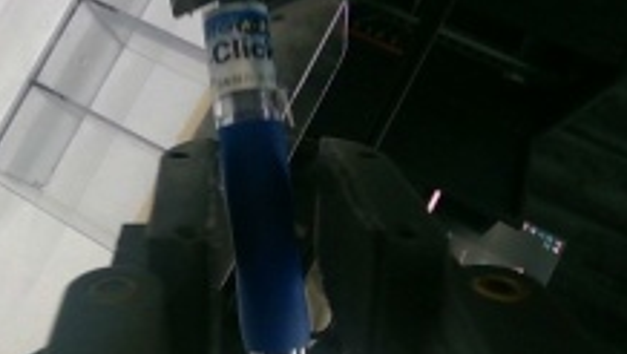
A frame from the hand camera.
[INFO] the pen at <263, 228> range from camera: 91 millimetres
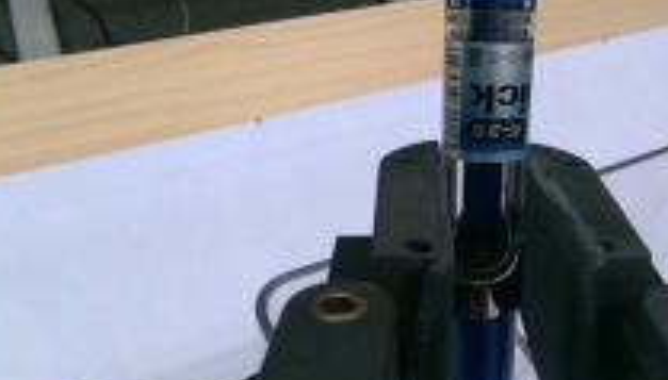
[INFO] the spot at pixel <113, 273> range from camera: 253 millimetres
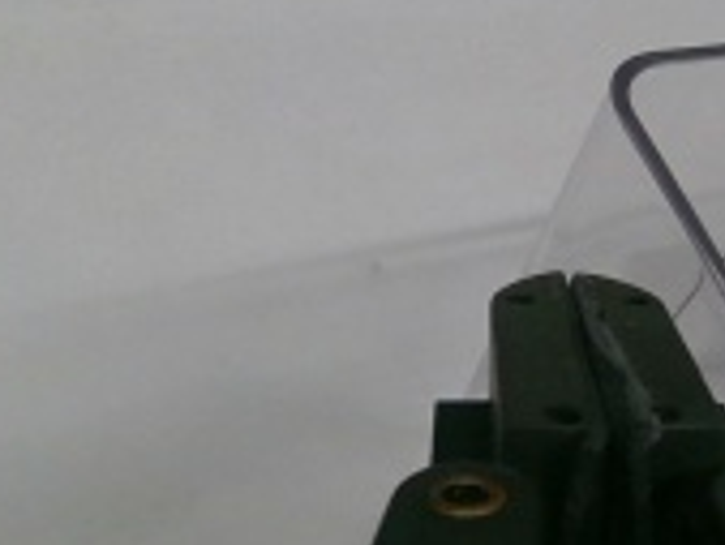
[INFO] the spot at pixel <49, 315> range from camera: 191 millimetres
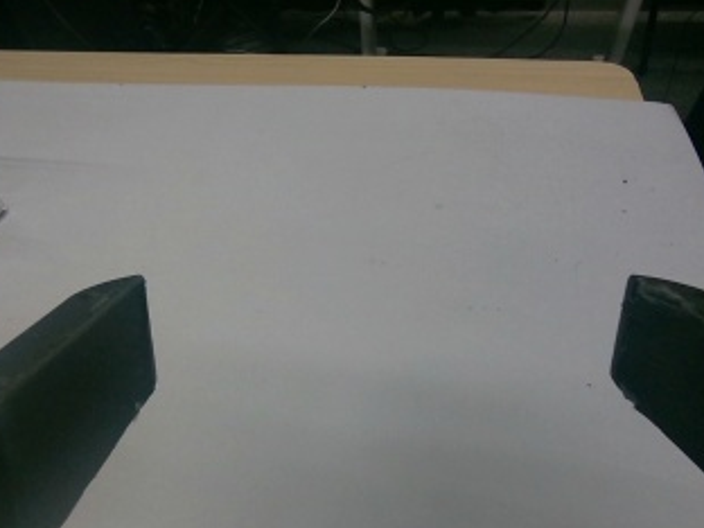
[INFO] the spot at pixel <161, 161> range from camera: 307 millimetres
